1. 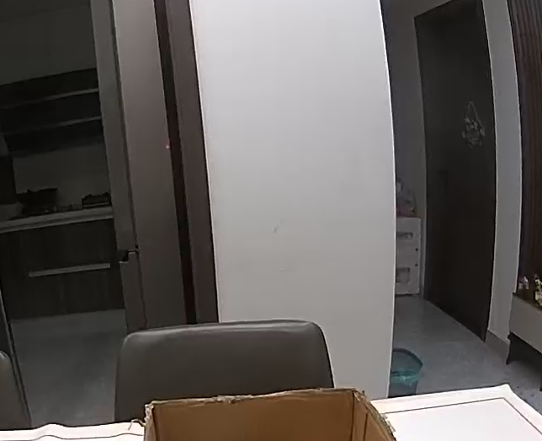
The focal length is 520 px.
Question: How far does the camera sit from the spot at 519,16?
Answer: 2.4 m

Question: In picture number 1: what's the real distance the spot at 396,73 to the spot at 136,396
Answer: 3.6 m

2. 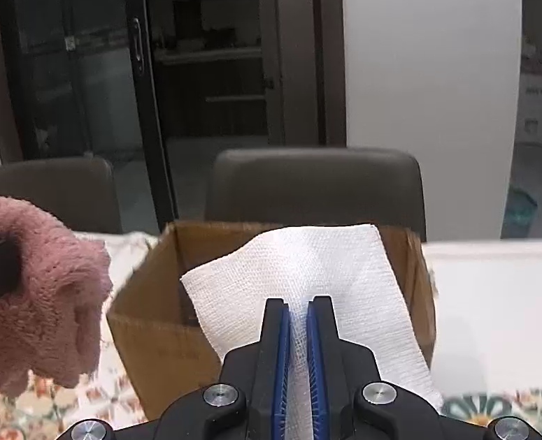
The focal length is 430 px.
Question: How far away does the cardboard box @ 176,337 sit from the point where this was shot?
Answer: 0.3 m

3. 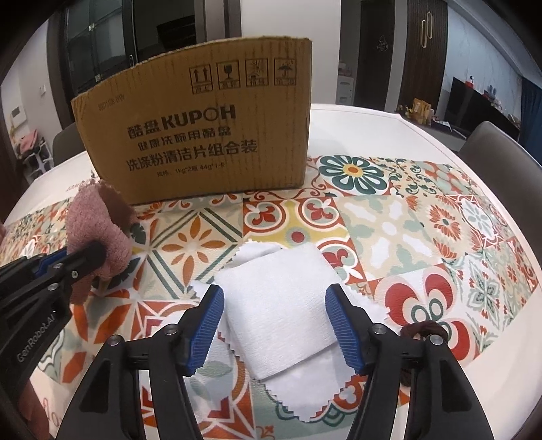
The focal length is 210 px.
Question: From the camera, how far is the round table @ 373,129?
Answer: 0.4 m

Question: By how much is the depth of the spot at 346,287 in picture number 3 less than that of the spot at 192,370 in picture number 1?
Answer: 0.7 m

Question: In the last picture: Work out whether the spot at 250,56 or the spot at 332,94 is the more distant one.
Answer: the spot at 332,94

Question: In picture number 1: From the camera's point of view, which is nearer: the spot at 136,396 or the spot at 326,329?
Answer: the spot at 136,396

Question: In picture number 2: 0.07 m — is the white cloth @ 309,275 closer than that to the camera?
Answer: no

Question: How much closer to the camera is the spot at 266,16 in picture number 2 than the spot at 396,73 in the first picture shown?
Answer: 2.4 m

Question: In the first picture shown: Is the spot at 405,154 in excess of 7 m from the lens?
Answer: no

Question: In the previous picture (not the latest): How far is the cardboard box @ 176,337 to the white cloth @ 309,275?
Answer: 0.2 m

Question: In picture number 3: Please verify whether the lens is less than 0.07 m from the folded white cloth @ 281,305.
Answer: no

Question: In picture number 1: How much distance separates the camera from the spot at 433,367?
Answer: 2.6 m

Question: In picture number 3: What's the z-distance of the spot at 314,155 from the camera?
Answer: 0.3 m

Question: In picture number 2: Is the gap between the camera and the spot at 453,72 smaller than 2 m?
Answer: yes

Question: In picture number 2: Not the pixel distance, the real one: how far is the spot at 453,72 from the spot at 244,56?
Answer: 2.3 m

